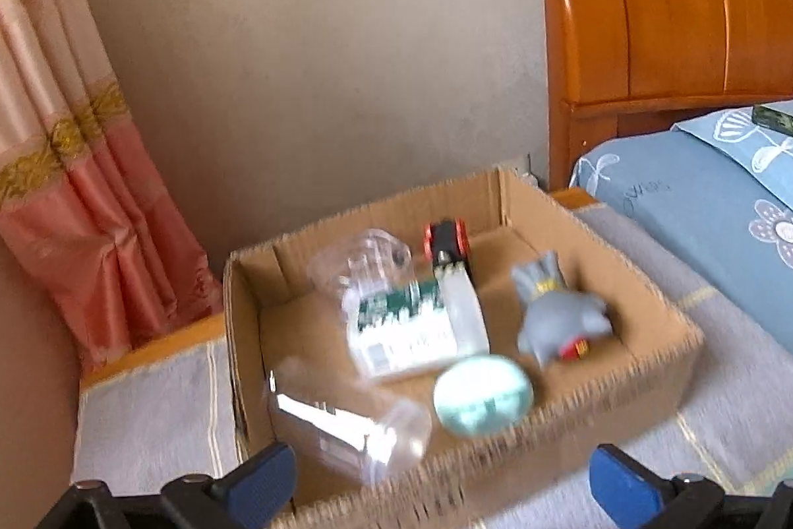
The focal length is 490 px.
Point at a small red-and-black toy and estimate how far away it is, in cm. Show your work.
Pixel: (447, 248)
Edges: (425, 253), (469, 248)
Span in the image = sqrt((469 - 425)^2 + (253 - 248)^2) = 44 px
Real span: about 3.3 cm
Depth = focal length * real span / span in the image = 490 * 3.3 / 44 = 36.8 cm
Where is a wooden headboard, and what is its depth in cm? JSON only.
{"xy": [685, 4], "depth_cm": 66.5}
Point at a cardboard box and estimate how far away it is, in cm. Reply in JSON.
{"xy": [341, 528], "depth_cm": 21.1}
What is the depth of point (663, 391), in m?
0.26
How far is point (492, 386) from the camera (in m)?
0.29
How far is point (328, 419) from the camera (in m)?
0.27
